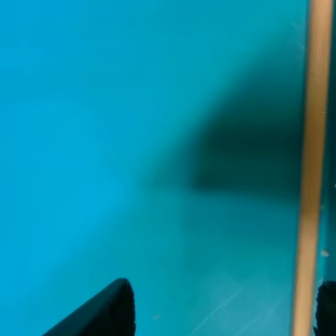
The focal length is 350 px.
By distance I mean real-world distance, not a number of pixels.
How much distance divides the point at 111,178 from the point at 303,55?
3.33 inches

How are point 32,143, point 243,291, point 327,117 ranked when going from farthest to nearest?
point 32,143 > point 243,291 > point 327,117

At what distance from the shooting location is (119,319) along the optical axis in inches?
3.38

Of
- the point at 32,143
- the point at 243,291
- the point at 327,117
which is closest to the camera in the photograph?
the point at 327,117

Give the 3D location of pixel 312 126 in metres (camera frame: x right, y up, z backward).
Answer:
(0.048, 0.014, -0.112)

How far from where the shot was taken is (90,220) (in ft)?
0.492

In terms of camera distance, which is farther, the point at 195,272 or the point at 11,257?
the point at 11,257

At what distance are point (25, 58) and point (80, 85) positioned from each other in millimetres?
27

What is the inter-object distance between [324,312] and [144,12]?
112 millimetres

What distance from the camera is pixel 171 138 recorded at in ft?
0.433

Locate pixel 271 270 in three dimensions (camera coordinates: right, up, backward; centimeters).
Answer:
(3.9, -3.9, -12.7)

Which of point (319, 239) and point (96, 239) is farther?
point (96, 239)

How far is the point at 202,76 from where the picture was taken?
0.123 metres

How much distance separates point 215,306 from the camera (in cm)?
13.7

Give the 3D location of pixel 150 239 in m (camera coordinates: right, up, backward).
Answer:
(-0.006, -0.029, -0.142)

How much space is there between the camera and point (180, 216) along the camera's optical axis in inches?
5.36

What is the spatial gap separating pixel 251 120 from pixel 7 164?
106 millimetres

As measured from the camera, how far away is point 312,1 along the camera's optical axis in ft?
0.346

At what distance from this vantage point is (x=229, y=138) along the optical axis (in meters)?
0.124

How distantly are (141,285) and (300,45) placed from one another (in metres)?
0.110

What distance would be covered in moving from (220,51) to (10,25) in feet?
0.281

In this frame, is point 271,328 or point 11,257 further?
point 11,257

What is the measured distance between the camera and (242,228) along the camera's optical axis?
0.420 ft
